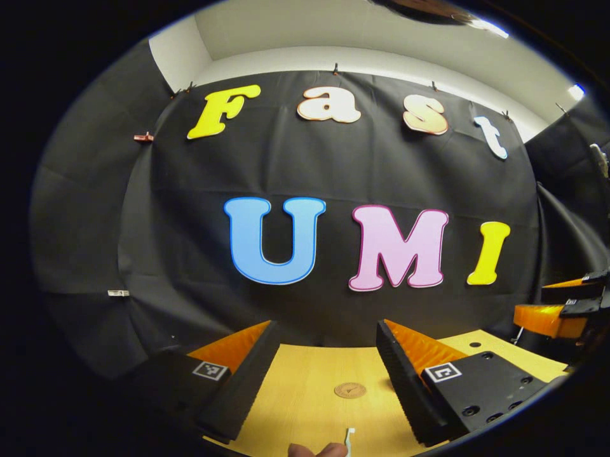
Please determine how far apart point <453, 247> and point <321, 328> are. Measure in cm. Number only.
Answer:
59.6
How far away from the viewer does point <481, 225> sit in cm? Number only.
Answer:
55.9
how far away is point <368, 245> from point <176, 322>
Measure in cm. Number only.
Answer:
79.1
